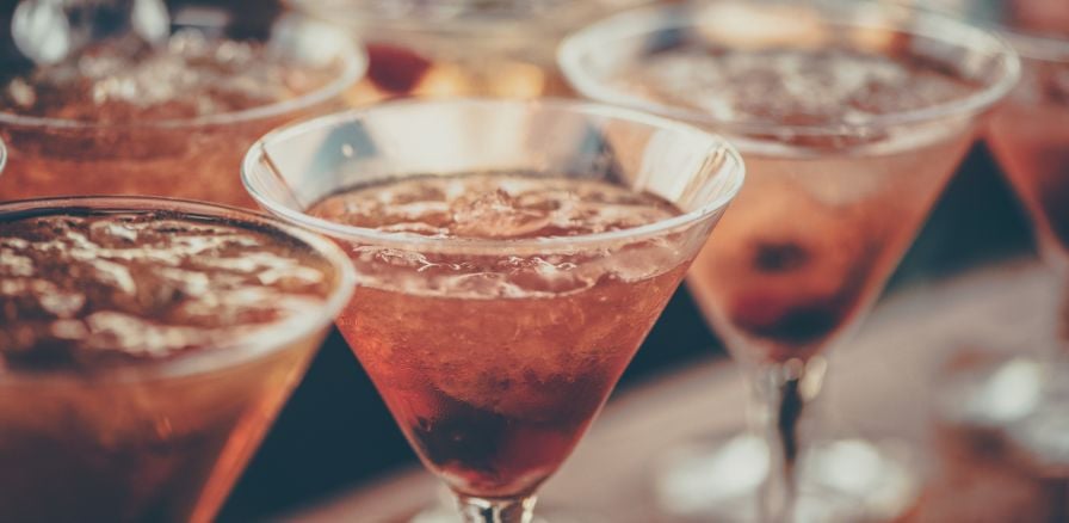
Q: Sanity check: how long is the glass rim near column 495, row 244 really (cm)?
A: 10.5 centimeters.
